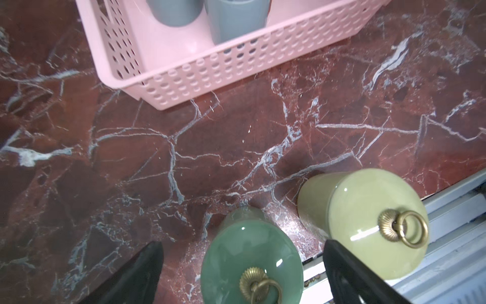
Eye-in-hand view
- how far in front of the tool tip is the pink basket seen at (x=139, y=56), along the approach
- ~0.205 m.
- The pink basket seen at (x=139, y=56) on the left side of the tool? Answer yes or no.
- Yes.
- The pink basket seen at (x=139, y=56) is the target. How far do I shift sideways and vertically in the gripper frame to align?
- Left 0.144 m / up 0.091 m.
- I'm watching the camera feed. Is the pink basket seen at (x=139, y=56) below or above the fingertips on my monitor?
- Above.
